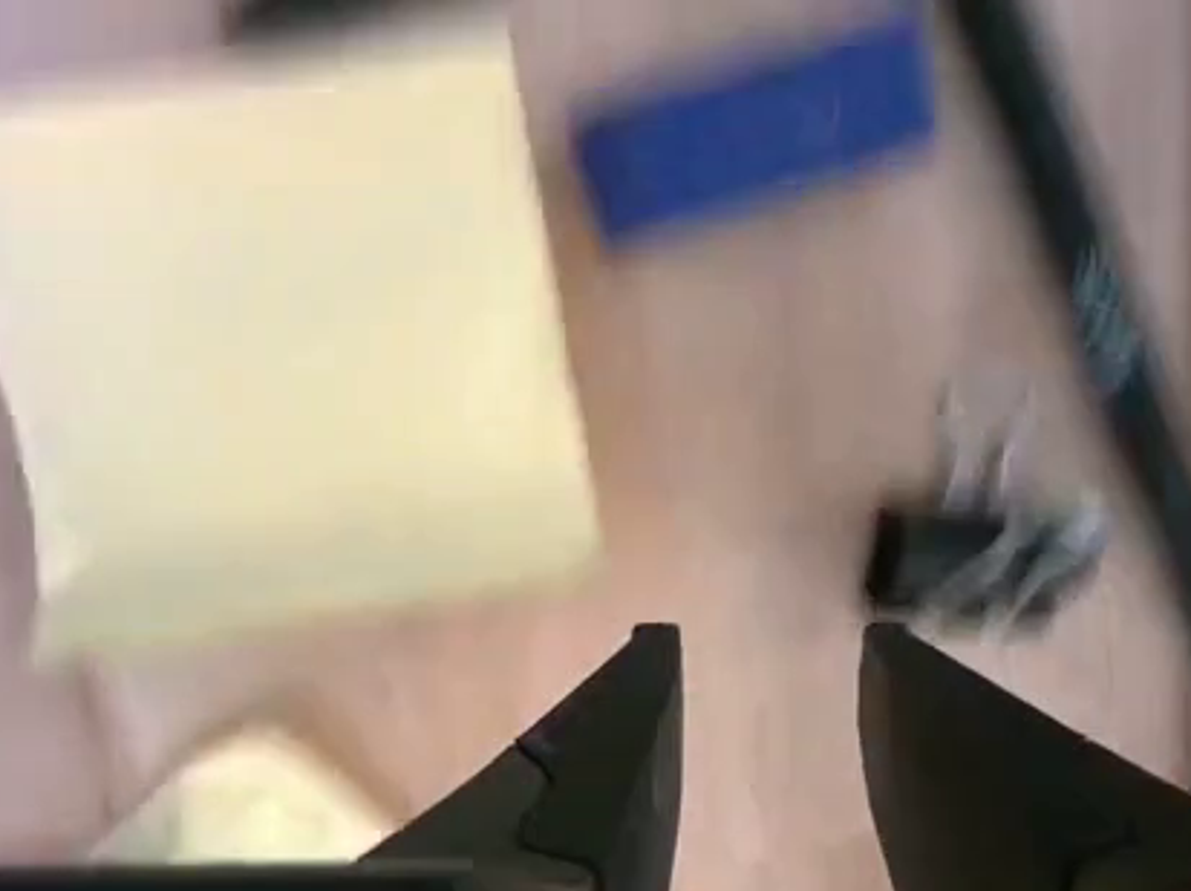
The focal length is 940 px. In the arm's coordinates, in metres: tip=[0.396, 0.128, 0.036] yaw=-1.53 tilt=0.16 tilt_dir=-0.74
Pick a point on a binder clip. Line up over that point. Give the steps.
Binder clip: pixel (979, 563)
Going straight down, the gripper lands at: (734, 561)
Offset right in the picture ≈ 0.041 m
Offset up in the picture ≈ -0.001 m
Picture right, in the arm's axes = (cos(yaw), sin(yaw)) = (cos(-1.53), sin(-1.53)) = (0.041, -0.999)
Picture up, in the arm's axes = (-sin(yaw), cos(yaw)) = (0.999, 0.041)
Move = offset right × picture right + offset up × picture up = 0.041 × (0.041, -0.999) + (-0.001) × (0.999, 0.041) = (0.001, -0.041) m
New position = tip + move = (0.396, 0.128) + (0.001, -0.041) = (0.397, 0.087) m
Length of the move = √(0.001² + (-0.041)²) = 0.041 m
Lined up to begin with (within 0.02 m)? 0.041 ≥ 0.02, so no
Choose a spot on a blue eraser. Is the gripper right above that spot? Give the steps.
Blue eraser: pixel (748, 131)
Going straight down, the gripper lands at: (734, 561)
Offset right in the picture ≈ 0.000 m
Offset up in the picture ≈ 0.064 m
Picture right, in the arm's axes = (cos(yaw), sin(yaw)) = (cos(-1.53), sin(-1.53)) = (0.041, -0.999)
Picture up, in the arm's axes = (-sin(yaw), cos(yaw)) = (0.999, 0.041)
Move = offset right × picture right + offset up × picture up = 0.000 × (0.041, -0.999) + 0.064 × (0.999, 0.041) = (0.064, 0.003) m
New position = tip + move = (0.396, 0.128) + (0.064, 0.003) = (0.460, 0.131) m
Length of the move = √(0.064² + 0.003²) = 0.064 m
Lined up (within 0.02 m)? 0.064 ≥ 0.02, so no
